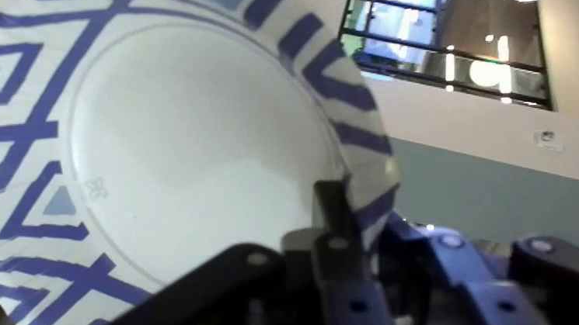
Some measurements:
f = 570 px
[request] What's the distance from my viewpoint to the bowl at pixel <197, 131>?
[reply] 19.6 cm
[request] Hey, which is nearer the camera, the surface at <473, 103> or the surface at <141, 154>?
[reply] the surface at <141, 154>
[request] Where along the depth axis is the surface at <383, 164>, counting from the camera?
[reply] 14.1 cm
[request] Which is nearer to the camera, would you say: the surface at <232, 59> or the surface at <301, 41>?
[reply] the surface at <301, 41>
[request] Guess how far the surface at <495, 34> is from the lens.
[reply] 488.2 cm
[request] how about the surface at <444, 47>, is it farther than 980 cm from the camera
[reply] no
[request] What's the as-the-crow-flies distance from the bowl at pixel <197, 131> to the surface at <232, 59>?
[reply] 3.2 cm
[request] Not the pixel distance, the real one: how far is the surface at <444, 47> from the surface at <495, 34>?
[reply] 48.4 cm
